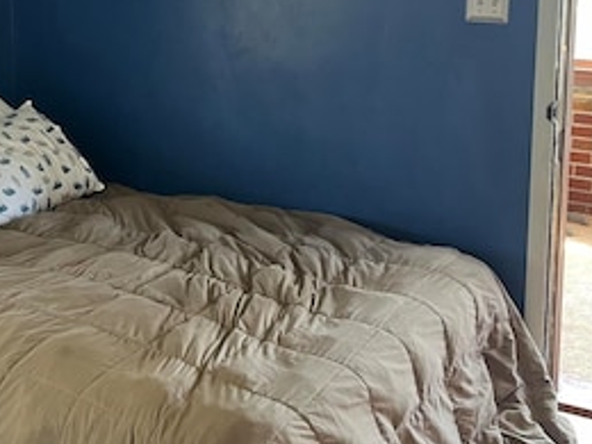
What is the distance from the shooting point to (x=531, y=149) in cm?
325

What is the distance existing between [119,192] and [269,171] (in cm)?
54

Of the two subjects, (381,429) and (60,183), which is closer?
(381,429)

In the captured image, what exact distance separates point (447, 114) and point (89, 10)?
1.41 meters

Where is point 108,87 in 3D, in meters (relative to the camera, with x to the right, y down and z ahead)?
(-0.70, -0.50, 3.98)

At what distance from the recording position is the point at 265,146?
370 cm

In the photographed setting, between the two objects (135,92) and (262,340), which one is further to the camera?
(135,92)

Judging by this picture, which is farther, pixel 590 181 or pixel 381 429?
pixel 590 181

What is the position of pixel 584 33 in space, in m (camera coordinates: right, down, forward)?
(1.47, -0.98, 5.79)

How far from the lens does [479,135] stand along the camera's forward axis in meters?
3.33

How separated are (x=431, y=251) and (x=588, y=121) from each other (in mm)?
2797

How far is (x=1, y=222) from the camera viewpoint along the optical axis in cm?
334

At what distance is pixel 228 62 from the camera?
3691mm

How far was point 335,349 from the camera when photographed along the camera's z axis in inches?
102

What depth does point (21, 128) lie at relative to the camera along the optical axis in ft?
12.0

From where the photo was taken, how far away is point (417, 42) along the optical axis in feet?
11.0

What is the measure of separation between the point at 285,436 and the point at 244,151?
1.64m

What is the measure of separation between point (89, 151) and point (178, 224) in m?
0.84

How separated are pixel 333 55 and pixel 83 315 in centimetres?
129

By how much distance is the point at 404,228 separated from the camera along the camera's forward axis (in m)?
3.52

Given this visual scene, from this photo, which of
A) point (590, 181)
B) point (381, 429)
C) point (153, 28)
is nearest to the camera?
point (381, 429)

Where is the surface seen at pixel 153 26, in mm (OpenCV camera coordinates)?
(-503, -698, 3808)

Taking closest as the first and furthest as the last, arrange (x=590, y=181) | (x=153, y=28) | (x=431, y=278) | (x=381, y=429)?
1. (x=381, y=429)
2. (x=431, y=278)
3. (x=153, y=28)
4. (x=590, y=181)
